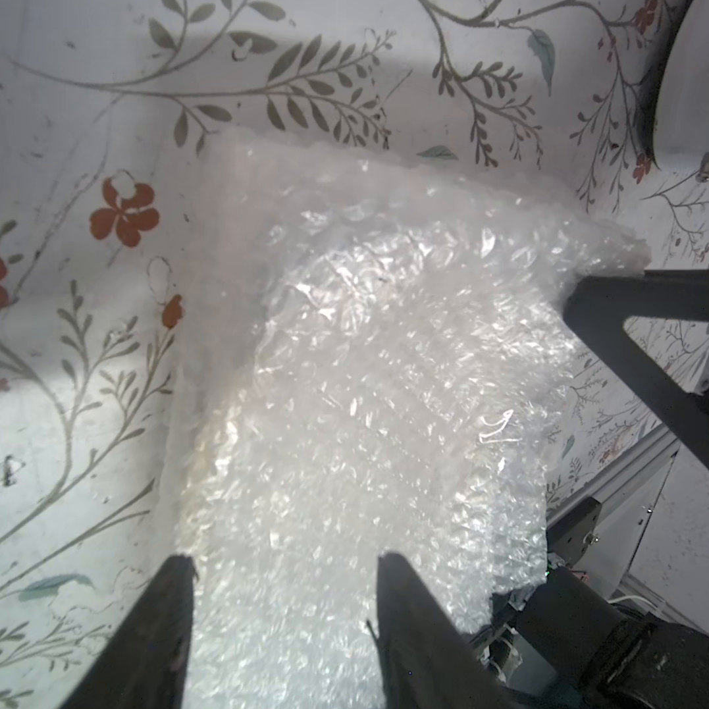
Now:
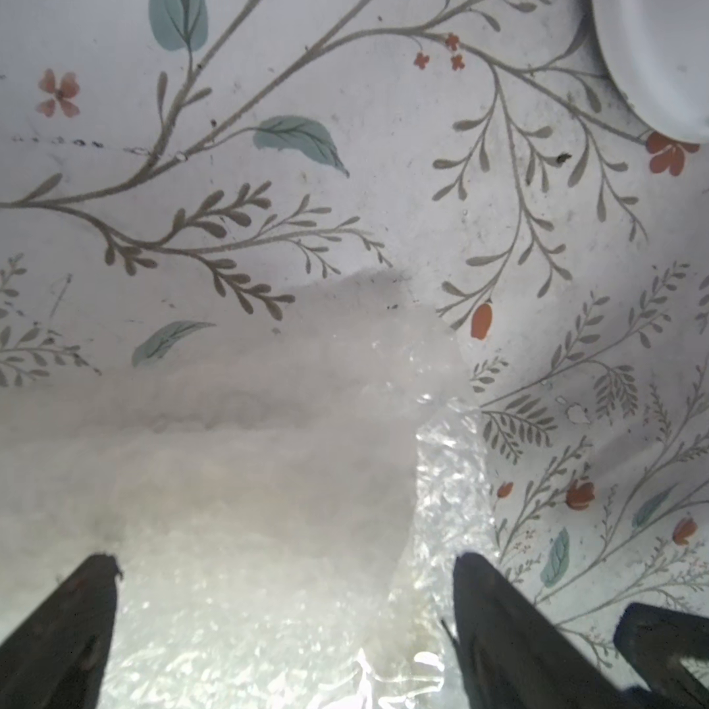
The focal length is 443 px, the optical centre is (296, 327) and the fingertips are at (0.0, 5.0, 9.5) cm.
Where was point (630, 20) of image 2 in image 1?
[686, 81]
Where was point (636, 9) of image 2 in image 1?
[690, 77]
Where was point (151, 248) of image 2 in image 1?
[457, 80]
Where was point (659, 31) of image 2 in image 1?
[696, 94]
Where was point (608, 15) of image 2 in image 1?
[674, 73]
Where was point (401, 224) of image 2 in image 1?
[553, 142]
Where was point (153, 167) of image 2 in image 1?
[482, 19]
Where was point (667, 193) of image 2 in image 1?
[630, 192]
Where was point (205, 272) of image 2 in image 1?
[471, 117]
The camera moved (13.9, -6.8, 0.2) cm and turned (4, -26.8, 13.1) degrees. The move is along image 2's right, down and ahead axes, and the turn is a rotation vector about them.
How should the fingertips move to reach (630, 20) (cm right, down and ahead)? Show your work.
In image 1: (686, 81)
Lens distortion: small
Without the rotation = (686, 81) rotated by (-4, 26.8, -13.1) degrees = (1155, -241)
Disparity in x = 1155 − 630 = 525 px
Pixels from centre = 1155 − 296 = 859 px
Depth = (focal length × move right − pixels from centre × move ahead) / disparity = (443 × 13.9 − 859 × 0.2) / 525 = (6157.7 − 171.8) / 525 = 5985.9 / 525 = 11.4 cm
Right of the camera ≈ 8.7 cm
Down from the camera ≈ -7.4 cm
Offset = (right, down, depth) − fingertips = (8.7, -7.4, 11.4) − (0.0, 5.0, 9.5) = (8.7, -12.4, 1.9) cm
Would the fingertips close on that exact spot? no
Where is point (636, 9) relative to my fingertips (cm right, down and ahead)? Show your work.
In image 1: (690, 77)
Lens distortion: small
Without the rotation = (690, 77) rotated by (-4, 26.8, -13.1) degrees = (1164, -252)
Disparity in x = 1164 − 636 = 528 px
Pixels from centre = 1164 − 296 = 868 px
Depth = (focal length × move right − pixels from centre × move ahead) / disparity = (443 × 13.9 − 868 × 0.2) / 528 = (6157.7 − 173.6) / 528 = 5984.1 / 528 = 11.3 cm
Right of the camera ≈ 8.8 cm
Down from the camera ≈ -7.6 cm
Offset = (right, down, depth) − fingertips = (8.8, -7.6, 11.3) − (0.0, 5.0, 9.5) = (8.8, -12.6, 1.8) cm
Would the fingertips close on that exact spot? no
